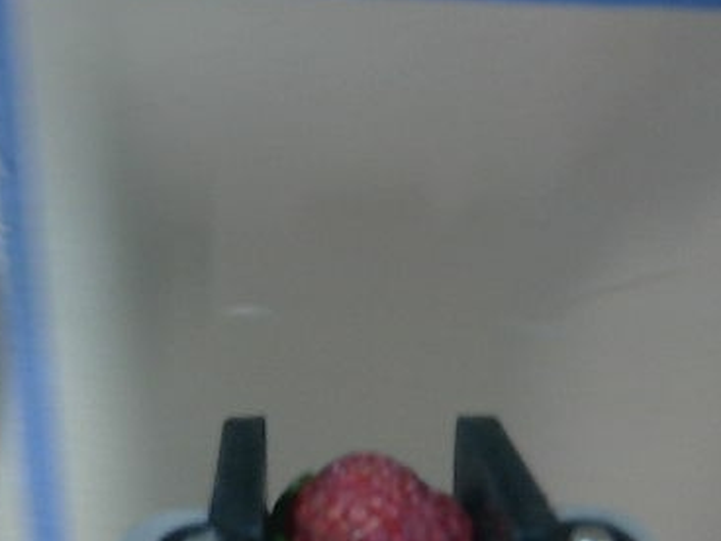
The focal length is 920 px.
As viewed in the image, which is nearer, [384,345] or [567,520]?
[567,520]

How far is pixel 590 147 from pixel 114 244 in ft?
0.320

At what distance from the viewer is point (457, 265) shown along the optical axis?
0.621ft

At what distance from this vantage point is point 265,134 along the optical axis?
17.9 cm

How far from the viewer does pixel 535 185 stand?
0.598 feet

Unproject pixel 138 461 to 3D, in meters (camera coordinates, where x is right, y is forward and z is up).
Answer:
(-0.051, 0.209, -0.044)

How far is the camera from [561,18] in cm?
17.0

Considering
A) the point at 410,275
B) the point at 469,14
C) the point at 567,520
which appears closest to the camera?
the point at 567,520

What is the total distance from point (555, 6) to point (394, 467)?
0.088 m

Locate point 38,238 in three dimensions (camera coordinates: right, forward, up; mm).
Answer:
(-67, 188, 7)

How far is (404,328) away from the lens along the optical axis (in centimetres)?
19.5

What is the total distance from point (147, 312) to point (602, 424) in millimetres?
101

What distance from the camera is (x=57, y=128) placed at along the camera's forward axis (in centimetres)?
17.9

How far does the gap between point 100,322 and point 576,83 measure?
0.358ft

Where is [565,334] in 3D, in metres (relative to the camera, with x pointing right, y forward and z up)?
(0.042, 0.195, -0.013)

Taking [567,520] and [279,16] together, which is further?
[279,16]

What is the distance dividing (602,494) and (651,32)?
0.101m

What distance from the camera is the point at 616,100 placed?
0.577 feet

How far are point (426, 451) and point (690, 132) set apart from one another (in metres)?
0.087

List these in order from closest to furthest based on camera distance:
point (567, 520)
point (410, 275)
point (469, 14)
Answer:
point (567, 520) → point (469, 14) → point (410, 275)

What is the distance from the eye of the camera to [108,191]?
18.4cm

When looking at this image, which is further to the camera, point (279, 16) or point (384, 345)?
point (384, 345)

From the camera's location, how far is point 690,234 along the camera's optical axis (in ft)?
0.610
